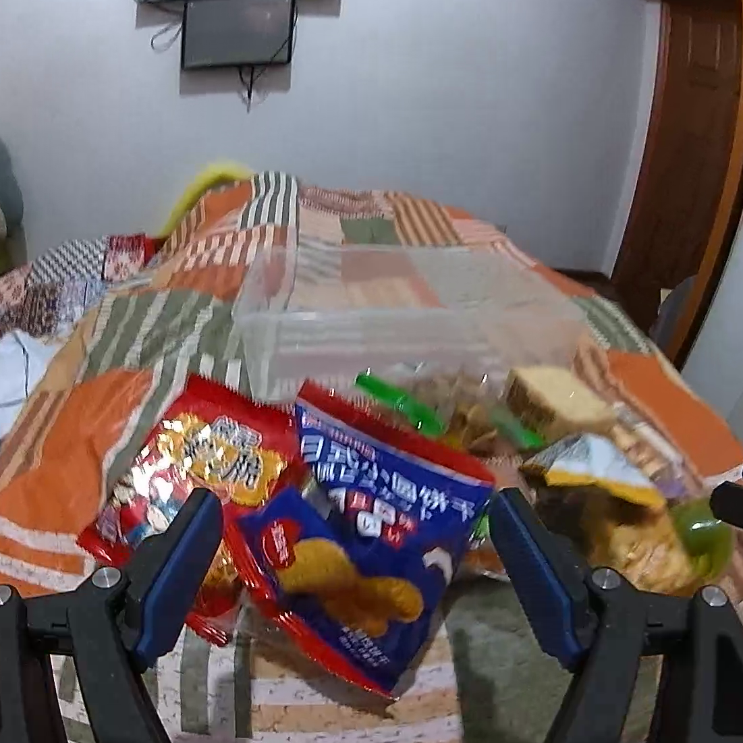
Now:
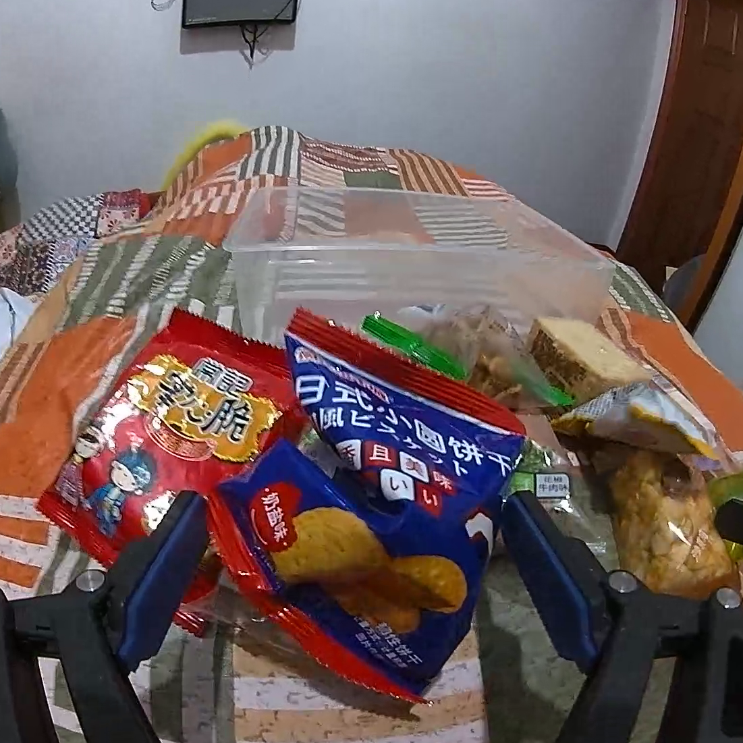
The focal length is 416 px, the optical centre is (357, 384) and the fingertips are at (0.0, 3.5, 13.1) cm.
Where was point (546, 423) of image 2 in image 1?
[513, 466]
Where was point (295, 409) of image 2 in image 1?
[298, 461]
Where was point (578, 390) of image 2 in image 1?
[547, 432]
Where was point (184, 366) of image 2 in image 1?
[204, 424]
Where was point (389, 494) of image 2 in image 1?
[362, 531]
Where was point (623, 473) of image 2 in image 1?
[586, 503]
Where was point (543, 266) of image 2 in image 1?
[522, 318]
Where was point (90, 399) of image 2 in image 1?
[115, 448]
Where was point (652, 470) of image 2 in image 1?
[608, 503]
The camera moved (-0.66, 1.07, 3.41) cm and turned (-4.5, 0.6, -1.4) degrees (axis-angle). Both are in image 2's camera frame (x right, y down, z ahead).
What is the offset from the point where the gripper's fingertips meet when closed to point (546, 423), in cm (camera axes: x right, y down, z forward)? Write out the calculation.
In image 1: (513, 466)
Lens distortion: too large to triangulate
Depth ≈ 15.4 cm
Right of the camera ≈ 7.6 cm
Down from the camera ≈ 1.6 cm
From the fingertips = (right, down, depth) − fingertips = (7.6, 1.6, 15.4) − (0.0, 3.5, 13.1) = (7.6, -1.9, 2.3) cm
Between the fingers? no
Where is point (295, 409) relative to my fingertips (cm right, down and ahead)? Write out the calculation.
In image 1: (298, 461)
Lens distortion: too large to triangulate
Depth ≈ 16.3 cm
Right of the camera = (x − centre x) × depth / focal length = (295 − 357) × 16.3 / 416 = -2.4 cm
Down from the camera = (y − centre y) × depth / focal length = (409 − 384) × 16.3 / 416 = 1.0 cm
From the fingertips = (right, down, depth) − fingertips = (-2.4, 1.0, 16.3) − (0.0, 3.5, 13.1) = (-2.4, -2.5, 3.2) cm
Between the fingers? no
